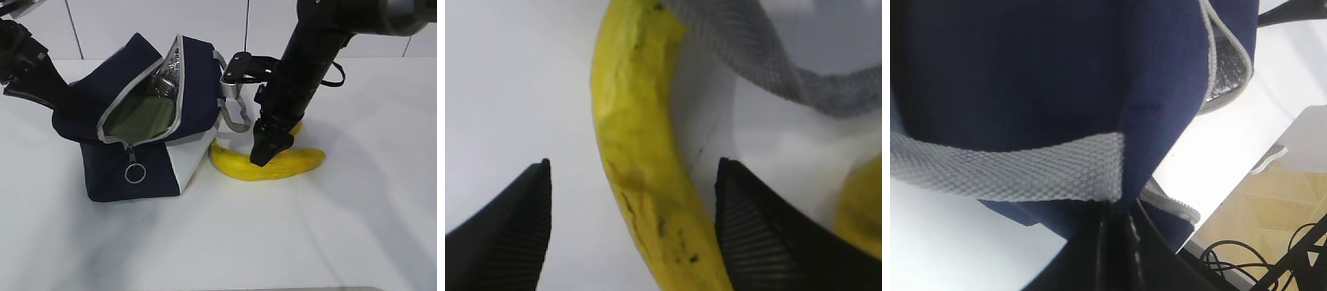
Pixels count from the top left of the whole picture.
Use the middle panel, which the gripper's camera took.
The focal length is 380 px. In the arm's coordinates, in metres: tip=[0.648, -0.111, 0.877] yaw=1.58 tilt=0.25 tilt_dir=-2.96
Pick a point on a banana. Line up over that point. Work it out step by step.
Banana: at (641, 183)
Going straight down, the gripper lands at: (633, 164)
Gap right in the picture ≈ 0.004 m
Gap up in the picture ≈ -0.007 m
Picture right, in the arm's axes = (cos(yaw), sin(yaw)) = (cos(1.58), sin(1.58)) = (-0.009, 1.000)
Picture up, in the arm's axes = (-sin(yaw), cos(yaw)) = (-1.000, -0.009)
Move = gap right × picture right + gap up × picture up = 0.004 × (-0.009, 1.000) + (-0.007) × (-1.000, -0.009) = (0.007, 0.004) m
Target = tip + move = (0.648, -0.111) + (0.007, 0.004) = (0.655, -0.107) m
Length of the move = √(0.007² + 0.004²) = 0.008 m
Lined up to begin with (within 0.02 m)? 0.008 < 0.02, so yes
